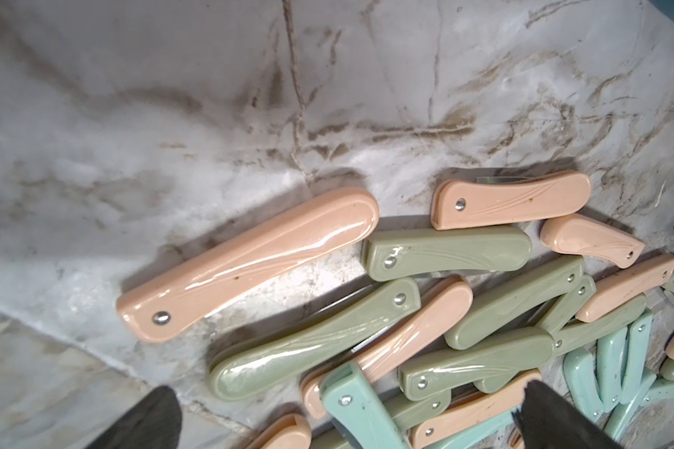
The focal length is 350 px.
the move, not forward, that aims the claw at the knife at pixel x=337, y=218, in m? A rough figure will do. 0.01 meters left and 0.02 meters up, then it's aligned.
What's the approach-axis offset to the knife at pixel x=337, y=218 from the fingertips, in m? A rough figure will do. 0.06 meters forward.
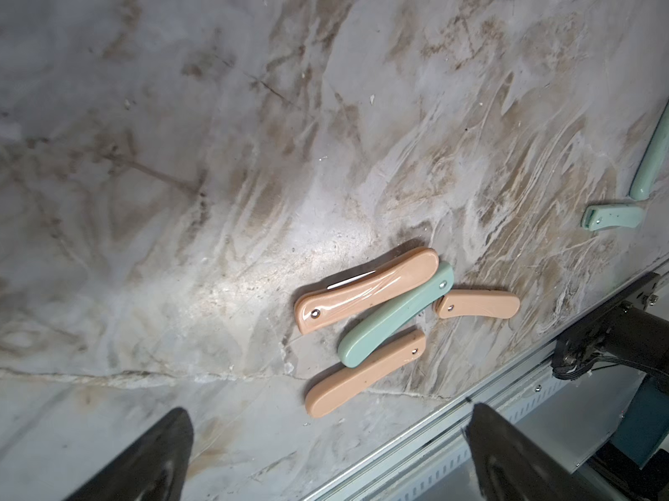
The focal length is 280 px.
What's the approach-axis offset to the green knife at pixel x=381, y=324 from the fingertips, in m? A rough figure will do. 0.08 meters forward.
